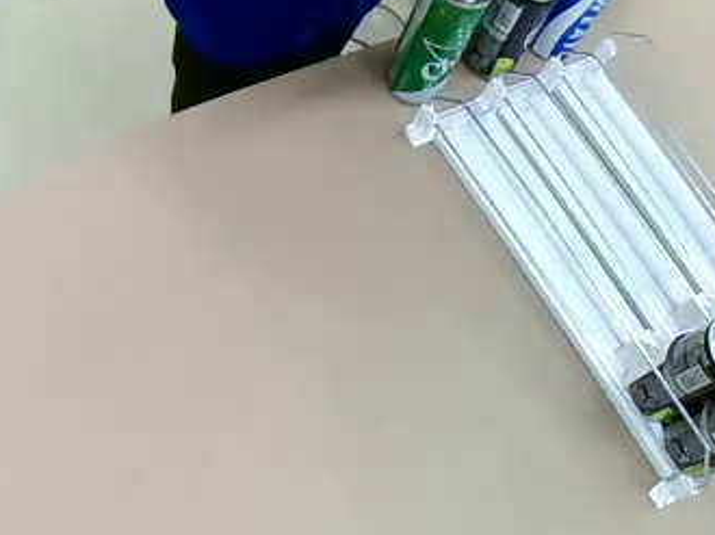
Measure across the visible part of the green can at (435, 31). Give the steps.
Physical size ≈ 4.8 cm
Edges: (410, 18), (464, 46)
Size in pixels = √((464 - 410)² + (46 - 18)²) = 61 px
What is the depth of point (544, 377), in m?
0.619
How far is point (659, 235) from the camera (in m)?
0.707
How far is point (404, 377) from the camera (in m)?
0.577
